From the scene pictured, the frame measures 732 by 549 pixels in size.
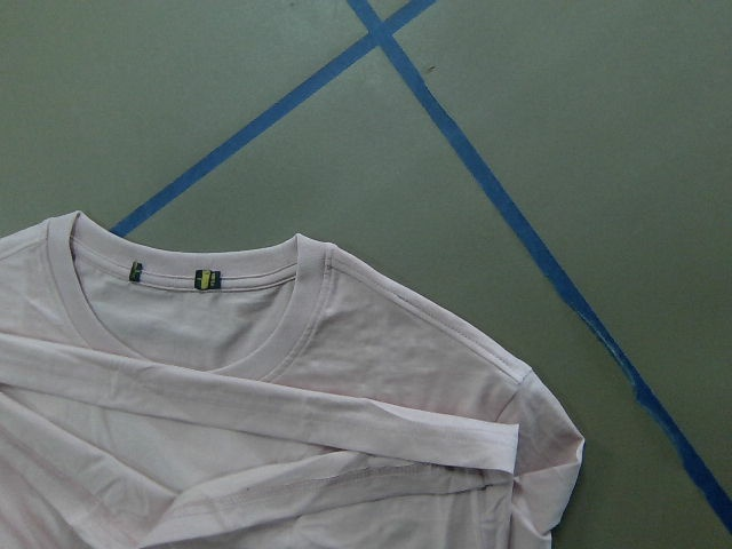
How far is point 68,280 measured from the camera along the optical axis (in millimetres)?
346

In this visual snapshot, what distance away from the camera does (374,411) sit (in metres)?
0.298

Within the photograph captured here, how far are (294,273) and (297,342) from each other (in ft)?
0.136

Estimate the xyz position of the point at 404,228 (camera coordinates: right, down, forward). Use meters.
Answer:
(0.022, -0.026, 0.311)

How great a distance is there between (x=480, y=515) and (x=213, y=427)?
0.163 metres

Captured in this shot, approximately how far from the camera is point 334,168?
1.056 ft

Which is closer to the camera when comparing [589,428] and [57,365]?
[589,428]

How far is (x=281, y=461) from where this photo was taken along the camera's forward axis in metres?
0.307

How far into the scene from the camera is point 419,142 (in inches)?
12.35

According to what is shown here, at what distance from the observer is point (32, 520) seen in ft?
1.096

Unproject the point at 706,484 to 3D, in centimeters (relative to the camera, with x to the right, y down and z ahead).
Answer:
(17.6, 11.0, 27.3)

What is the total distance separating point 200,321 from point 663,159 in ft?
0.932

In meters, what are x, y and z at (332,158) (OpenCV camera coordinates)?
(-0.021, -0.070, 0.323)

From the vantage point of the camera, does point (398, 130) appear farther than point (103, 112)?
No

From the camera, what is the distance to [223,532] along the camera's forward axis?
0.998ft

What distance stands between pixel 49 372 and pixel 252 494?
0.152m

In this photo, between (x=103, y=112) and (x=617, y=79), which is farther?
(x=103, y=112)

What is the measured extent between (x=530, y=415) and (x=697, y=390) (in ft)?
0.284

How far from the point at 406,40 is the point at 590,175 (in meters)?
0.135

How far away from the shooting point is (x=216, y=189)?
0.335 meters

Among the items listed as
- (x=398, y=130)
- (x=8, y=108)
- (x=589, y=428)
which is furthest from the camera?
(x=8, y=108)

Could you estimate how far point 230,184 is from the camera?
1.093ft

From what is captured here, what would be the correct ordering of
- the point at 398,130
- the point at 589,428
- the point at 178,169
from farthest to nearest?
the point at 178,169
the point at 398,130
the point at 589,428
